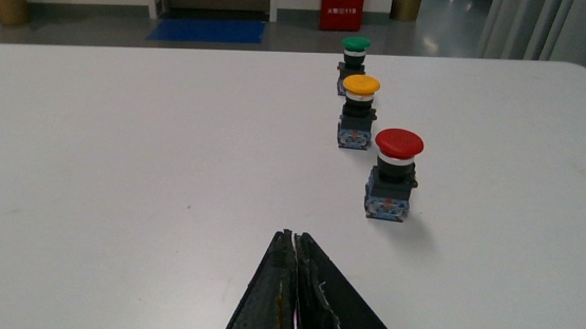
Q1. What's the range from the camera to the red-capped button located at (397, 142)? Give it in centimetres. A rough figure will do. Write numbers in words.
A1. thirty-four centimetres

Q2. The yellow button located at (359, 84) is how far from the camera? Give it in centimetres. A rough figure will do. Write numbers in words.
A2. forty-four centimetres

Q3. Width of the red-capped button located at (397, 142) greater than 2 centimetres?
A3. yes

